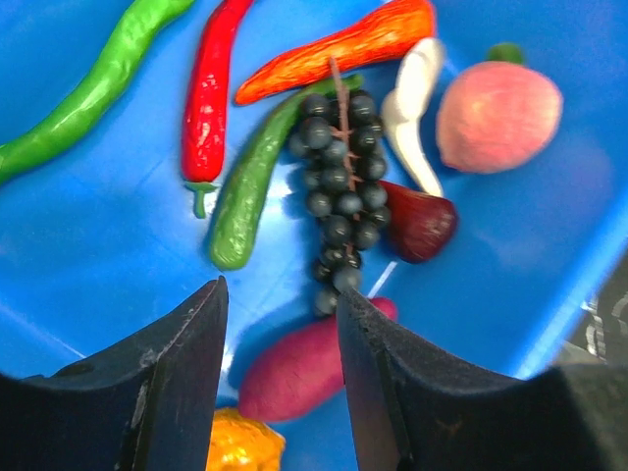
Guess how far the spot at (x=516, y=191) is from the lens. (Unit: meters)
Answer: 0.282 m
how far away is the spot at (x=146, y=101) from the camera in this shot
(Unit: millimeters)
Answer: 255 mm
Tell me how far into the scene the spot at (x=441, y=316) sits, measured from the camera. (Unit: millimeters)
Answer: 260 mm
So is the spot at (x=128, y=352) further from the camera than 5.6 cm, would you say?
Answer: yes
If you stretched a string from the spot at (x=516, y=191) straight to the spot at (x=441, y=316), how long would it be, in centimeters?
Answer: 9.7 cm
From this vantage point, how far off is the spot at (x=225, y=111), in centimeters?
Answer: 25.0 cm
